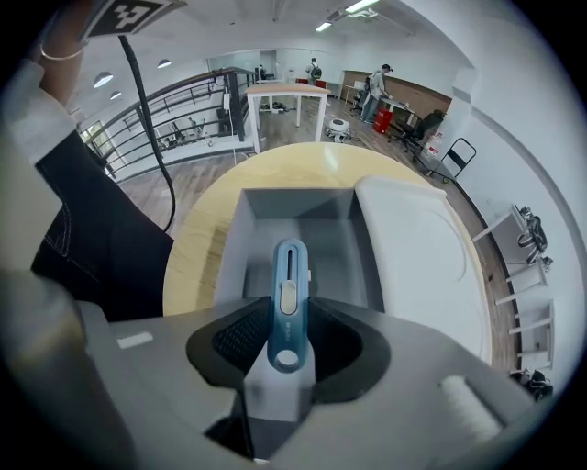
[request] distance from camera to the surface at (189,179)? Answer in a sentence.
[reply] The camera's distance to the surface at (189,179) comes out to 1.3 m.
[request] The surface at (211,113) is it farther from camera than the surface at (309,118)? (Y/N)
[reply] N
[request] In three-dimensional space, how far apart are the surface at (300,121) and the surface at (190,201)? Answer in a sentence.
[reply] From the surface at (300,121) to the surface at (190,201) it is 2.3 m.
[request] How far does the camera sit from the surface at (190,201)? Answer in a sentence.
[reply] The camera sees the surface at (190,201) at a depth of 1.2 m.
[request] Which is nearer in depth, the surface at (195,119) or the surface at (300,121)? Answer in a sentence.
[reply] In the depth comparison of the surface at (195,119) and the surface at (300,121), the closer one is the surface at (195,119).
[request] how far apart the surface at (195,119) and the surface at (189,179)
Answer in a sentence.
[reply] Taking depth into account, the surface at (195,119) and the surface at (189,179) are 0.9 m apart.
[request] dist the surface at (211,113) to the surface at (309,118)? Answer in a sentence.
[reply] The distance separating the surface at (211,113) and the surface at (309,118) is roughly 1.9 m.
